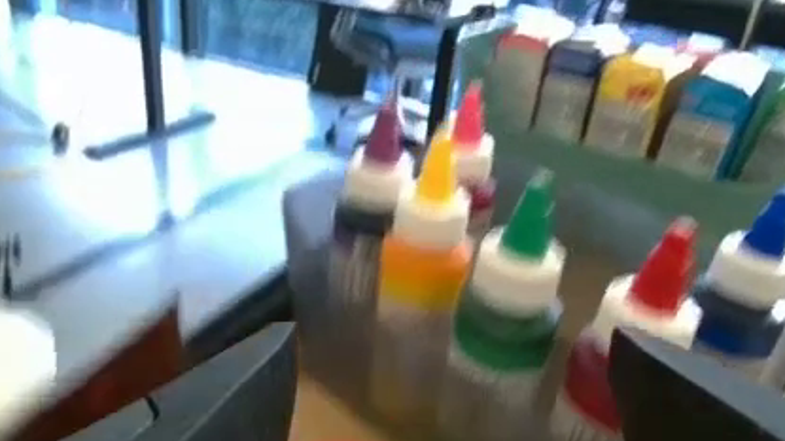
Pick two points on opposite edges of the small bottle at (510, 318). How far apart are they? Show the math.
Real size: about 3.2 cm
Opposite edges: (461, 304), (555, 332)
Size in the image = sqrt((555 - 461)^2 + (332 - 304)^2) = 98 px
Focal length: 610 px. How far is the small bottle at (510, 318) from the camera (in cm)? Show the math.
Distance from the camera = focal length * real size / size in the image = 610 * 3.2 / 98 = 19.9 cm
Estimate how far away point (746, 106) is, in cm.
36.2
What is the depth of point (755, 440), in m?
0.068
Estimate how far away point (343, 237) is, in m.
0.252
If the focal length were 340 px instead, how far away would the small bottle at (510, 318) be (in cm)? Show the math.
Distance from the camera = focal length * real size / size in the image = 340 * 3.2 / 98 = 11.1 cm
